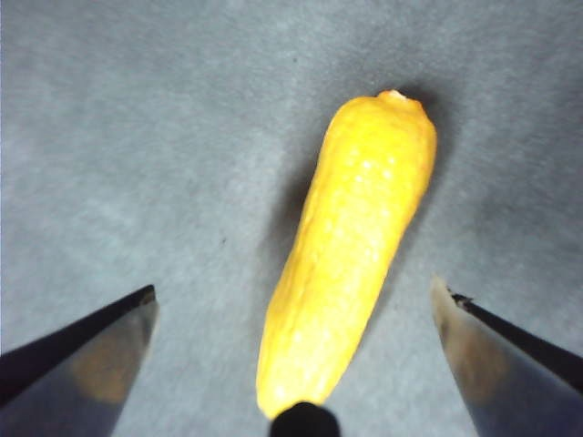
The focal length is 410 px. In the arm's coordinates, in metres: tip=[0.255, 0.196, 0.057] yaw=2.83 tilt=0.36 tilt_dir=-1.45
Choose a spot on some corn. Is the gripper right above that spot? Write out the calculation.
Corn: pixel (351, 245)
Where the gripper would land: (300, 292)
Error right in the picture ~ 0.017 m
Error up in the picture ~ 0.017 m
Picture right, in the arm's axes = (cos(yaw), sin(yaw)) = (cos(2.83), sin(2.83)) = (-0.952, 0.307)
Picture up, in the arm's axes = (-sin(yaw), cos(yaw)) = (-0.307, -0.952)
Move = error right * picture right + error up * picture up = 0.017 * (-0.952, 0.307) + 0.017 * (-0.307, -0.952) = (-0.021, -0.011) m
New position = tip + move = (0.255, 0.196) + (-0.021, -0.011) = (0.234, 0.185) m
Length of the move = sqrt((-0.021)**2 + (-0.011)**2) = 0.024 m
Lined up (within 0.02 m)? 0.024 >= 0.02, so no
